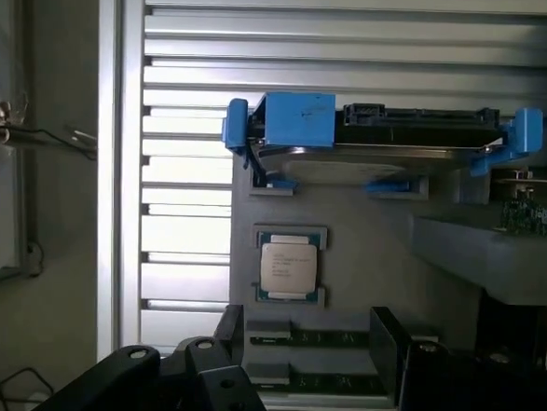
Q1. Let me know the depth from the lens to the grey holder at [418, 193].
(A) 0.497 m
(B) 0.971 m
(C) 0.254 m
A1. (C)

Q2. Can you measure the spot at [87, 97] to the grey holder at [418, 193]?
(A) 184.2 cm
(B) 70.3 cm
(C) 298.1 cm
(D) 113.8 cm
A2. (D)

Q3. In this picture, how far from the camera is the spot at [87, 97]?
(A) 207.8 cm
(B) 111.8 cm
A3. (B)

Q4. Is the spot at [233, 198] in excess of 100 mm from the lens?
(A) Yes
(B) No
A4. (A)

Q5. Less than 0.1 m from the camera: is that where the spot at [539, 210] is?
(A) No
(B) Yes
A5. (A)

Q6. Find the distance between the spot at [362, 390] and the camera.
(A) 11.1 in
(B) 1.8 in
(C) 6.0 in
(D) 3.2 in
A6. (A)

